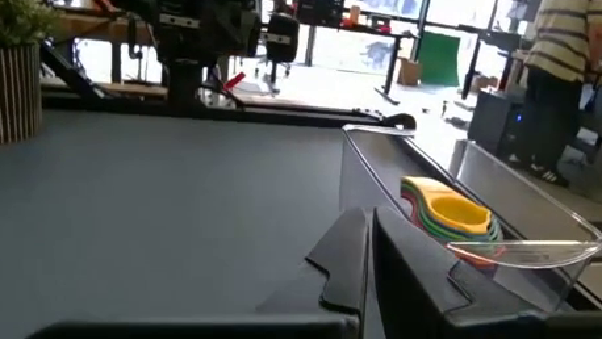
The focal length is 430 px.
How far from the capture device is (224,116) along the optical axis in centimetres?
72.6

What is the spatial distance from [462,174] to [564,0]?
8.734 ft

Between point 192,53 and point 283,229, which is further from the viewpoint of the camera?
point 192,53

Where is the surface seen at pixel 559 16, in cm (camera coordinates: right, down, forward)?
(160.0, -94.9, 250.6)

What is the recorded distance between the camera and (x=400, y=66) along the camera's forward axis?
423.0cm

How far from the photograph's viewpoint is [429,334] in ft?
0.215

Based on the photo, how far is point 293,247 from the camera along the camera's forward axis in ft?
1.359

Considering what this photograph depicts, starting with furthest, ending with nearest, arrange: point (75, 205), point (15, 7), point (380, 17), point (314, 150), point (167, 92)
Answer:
1. point (380, 17)
2. point (167, 92)
3. point (314, 150)
4. point (15, 7)
5. point (75, 205)

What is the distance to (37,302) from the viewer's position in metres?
0.315

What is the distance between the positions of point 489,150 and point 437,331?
345.4cm

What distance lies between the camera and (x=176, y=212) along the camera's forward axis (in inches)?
17.50

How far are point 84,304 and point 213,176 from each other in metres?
0.231

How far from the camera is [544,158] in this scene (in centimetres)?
294.0

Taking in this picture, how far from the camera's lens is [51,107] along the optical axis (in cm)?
67.4

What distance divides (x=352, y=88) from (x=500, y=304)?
3786mm

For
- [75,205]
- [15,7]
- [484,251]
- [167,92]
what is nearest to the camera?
[484,251]

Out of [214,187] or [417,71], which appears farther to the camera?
[417,71]

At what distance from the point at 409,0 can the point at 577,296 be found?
4184mm

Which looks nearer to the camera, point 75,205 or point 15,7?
point 75,205

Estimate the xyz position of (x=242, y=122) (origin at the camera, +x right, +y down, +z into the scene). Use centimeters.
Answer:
(-9.6, -7.8, 72.7)

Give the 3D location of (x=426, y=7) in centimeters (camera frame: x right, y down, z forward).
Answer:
(123.2, -159.3, 409.1)

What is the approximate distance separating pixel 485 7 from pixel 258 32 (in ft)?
13.472

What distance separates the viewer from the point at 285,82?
365.6 centimetres
